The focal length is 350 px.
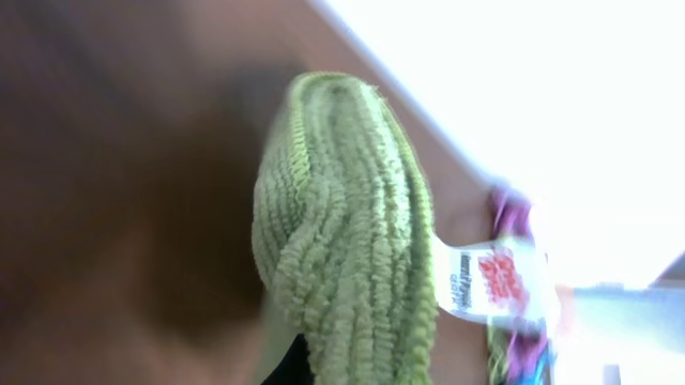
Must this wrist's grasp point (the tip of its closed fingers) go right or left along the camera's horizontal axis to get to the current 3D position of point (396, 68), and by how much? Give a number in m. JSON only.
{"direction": "right", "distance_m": 0.049}

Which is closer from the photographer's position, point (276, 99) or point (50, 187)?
point (50, 187)

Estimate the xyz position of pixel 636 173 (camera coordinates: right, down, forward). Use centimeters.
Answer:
(40.6, -2.7, 47.9)

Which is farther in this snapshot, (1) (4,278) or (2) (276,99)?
(2) (276,99)

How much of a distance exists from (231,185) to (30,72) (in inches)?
3.09

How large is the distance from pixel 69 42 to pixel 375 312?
0.420ft

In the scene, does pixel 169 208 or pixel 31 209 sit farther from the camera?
pixel 169 208

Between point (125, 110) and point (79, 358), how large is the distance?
0.274 ft

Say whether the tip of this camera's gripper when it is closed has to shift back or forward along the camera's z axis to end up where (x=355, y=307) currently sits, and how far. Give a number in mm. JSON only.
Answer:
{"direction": "back", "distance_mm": 23}

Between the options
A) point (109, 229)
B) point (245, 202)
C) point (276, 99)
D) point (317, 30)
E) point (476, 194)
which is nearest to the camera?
point (109, 229)

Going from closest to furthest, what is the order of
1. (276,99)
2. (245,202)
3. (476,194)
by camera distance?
(245,202) < (276,99) < (476,194)

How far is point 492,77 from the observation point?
12.93 inches

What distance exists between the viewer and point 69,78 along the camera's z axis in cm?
11.1

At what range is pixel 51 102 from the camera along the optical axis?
0.352ft

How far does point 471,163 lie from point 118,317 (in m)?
0.474

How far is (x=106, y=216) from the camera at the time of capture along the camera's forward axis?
4.61 inches

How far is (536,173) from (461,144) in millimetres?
145

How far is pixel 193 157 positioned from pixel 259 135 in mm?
41

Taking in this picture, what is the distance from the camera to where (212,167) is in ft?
0.501

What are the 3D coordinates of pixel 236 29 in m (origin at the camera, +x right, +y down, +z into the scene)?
(-0.054, -0.081, 0.170)

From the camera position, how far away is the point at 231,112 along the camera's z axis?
16.4cm

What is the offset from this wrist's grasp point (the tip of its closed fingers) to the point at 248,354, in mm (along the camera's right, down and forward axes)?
(-44, 42, 66)

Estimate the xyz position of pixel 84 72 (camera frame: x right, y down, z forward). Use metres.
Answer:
(-0.087, -0.041, 0.115)

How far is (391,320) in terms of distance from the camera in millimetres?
71

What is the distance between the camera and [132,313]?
4.77 inches

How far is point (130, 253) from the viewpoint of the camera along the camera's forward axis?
12.2cm

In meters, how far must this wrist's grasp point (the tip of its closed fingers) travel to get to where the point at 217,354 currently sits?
0.083
